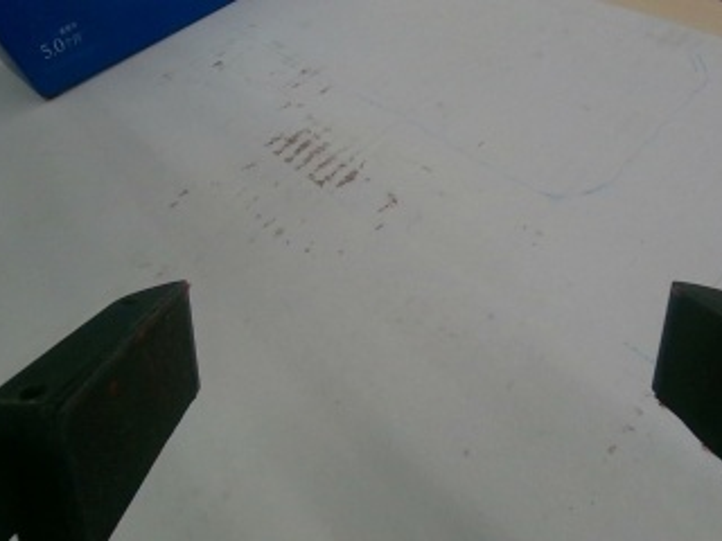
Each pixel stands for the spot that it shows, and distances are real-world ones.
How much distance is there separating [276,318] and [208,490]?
9.6cm

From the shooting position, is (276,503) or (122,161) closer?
(276,503)

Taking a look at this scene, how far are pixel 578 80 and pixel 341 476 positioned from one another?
32.7 cm

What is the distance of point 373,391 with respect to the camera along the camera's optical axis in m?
0.255

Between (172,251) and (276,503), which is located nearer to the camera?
(276,503)

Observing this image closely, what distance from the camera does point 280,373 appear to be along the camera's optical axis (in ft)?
0.884

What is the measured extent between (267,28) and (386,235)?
0.279 m

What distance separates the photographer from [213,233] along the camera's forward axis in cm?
33.6

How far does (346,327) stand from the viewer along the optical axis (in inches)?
10.97

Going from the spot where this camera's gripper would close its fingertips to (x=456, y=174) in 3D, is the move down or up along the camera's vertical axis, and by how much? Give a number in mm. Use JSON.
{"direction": "up", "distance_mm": 72}

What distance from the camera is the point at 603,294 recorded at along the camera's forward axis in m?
0.264

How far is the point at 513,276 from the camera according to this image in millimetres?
280

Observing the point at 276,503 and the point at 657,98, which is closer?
the point at 276,503

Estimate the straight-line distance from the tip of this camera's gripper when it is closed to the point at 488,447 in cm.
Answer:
14.9

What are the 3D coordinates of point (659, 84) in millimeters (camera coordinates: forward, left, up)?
(346, -217, 135)

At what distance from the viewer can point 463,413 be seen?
241mm

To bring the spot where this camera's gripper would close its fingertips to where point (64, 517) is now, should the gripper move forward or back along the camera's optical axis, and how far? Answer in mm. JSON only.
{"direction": "back", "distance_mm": 53}

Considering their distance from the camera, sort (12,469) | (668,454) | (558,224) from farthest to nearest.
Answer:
(558,224), (668,454), (12,469)

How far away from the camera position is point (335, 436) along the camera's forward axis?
0.805ft

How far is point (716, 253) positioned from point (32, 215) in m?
0.462

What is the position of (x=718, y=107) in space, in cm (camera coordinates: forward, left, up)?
(32.4, -24.4, 11.2)

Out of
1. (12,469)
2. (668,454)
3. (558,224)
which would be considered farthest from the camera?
(558,224)

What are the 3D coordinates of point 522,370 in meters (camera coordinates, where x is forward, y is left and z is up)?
(0.249, -0.083, -0.052)

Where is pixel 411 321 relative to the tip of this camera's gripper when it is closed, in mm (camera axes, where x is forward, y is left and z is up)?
(163, -16, -22)

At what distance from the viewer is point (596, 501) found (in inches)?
8.27

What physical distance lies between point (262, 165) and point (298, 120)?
0.173 feet

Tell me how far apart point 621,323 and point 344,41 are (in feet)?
1.102
